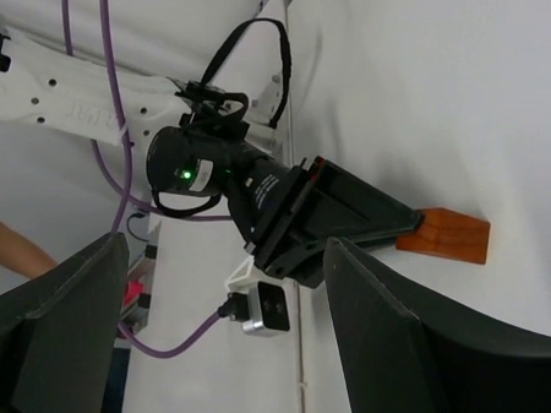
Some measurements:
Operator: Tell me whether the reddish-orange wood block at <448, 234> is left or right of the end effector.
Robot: The answer is right.
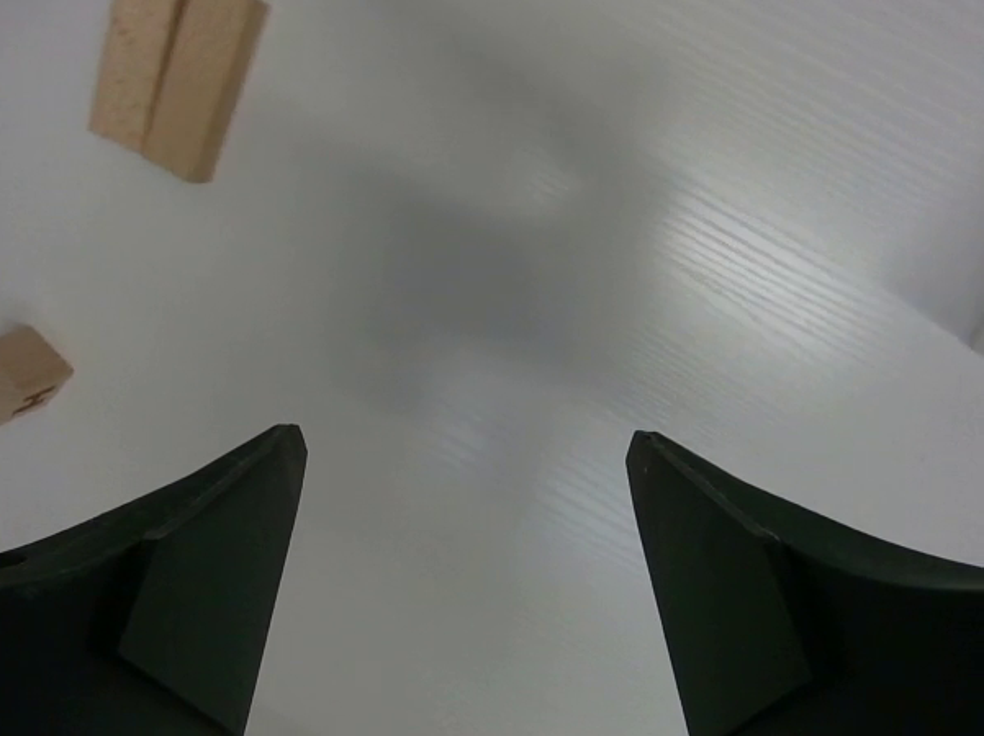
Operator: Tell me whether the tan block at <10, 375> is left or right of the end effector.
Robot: The answer is left.
